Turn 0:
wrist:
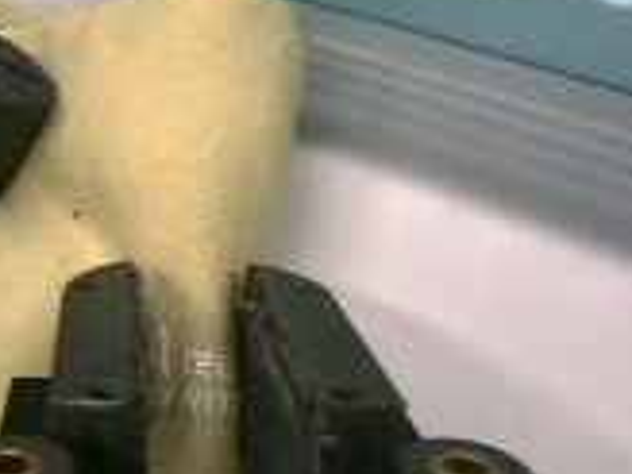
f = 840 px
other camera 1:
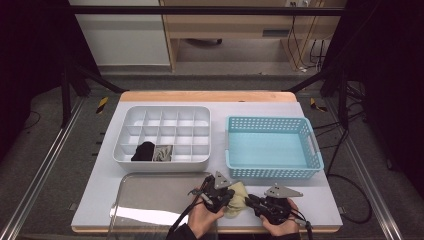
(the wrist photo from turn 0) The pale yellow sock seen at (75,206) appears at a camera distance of 10.5cm.
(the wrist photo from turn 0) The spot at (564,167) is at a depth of 13.4cm.
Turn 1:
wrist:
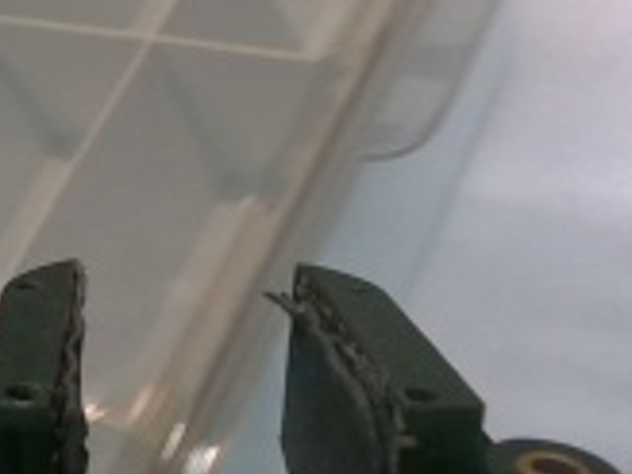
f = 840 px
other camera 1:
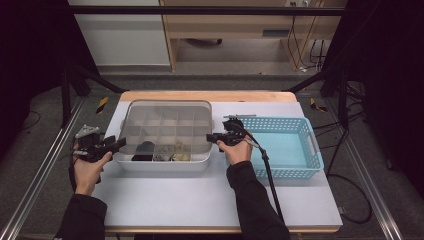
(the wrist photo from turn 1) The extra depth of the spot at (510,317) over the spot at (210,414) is 8.9cm.
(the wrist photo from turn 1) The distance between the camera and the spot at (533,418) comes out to 17.9cm.
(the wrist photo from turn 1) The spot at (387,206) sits 17.9cm from the camera.
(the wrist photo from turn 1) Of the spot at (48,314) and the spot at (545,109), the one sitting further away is the spot at (545,109).
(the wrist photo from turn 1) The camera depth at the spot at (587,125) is 21.0cm.
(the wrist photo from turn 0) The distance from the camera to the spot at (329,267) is 12.6cm.
